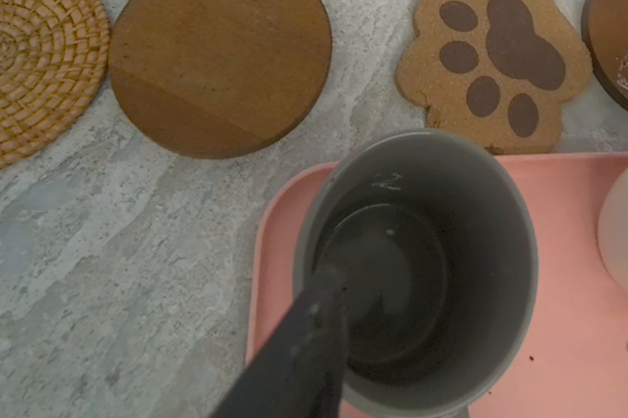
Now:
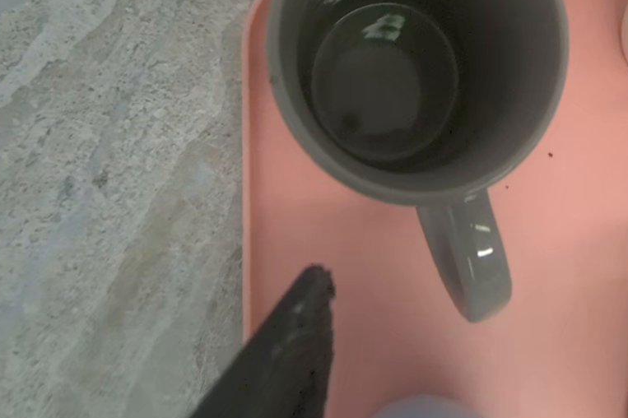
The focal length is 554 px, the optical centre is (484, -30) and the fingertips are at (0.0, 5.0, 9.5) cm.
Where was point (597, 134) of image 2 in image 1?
[575, 336]
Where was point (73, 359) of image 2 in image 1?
out of view
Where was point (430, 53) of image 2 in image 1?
[421, 248]
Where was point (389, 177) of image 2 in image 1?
[378, 388]
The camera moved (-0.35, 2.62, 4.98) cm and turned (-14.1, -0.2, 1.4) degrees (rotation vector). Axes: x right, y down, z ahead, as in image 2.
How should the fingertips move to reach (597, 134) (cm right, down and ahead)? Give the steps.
In image 1: (575, 336)
Lens distortion: small, but non-square pixels can throw off triangulation
Depth ≈ 26.6 cm
Right of the camera ≈ 5.4 cm
Down from the camera ≈ 7.4 cm
From the fingertips = (right, down, depth) − fingertips = (5.4, 7.4, 26.6) − (0.0, 5.0, 9.5) = (5.4, 2.4, 17.1) cm
Would closing now pinch that exact spot? no
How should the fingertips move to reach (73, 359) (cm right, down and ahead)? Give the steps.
In image 1: out of view, so can't triangulate
Depth ≈ 19.7 cm
Right of the camera ≈ -14.6 cm
Down from the camera ≈ 13.0 cm
From the fingertips = (right, down, depth) − fingertips = (-14.6, 13.0, 19.7) − (0.0, 5.0, 9.5) = (-14.6, 8.0, 10.2) cm
Would closing now pinch that exact spot? no
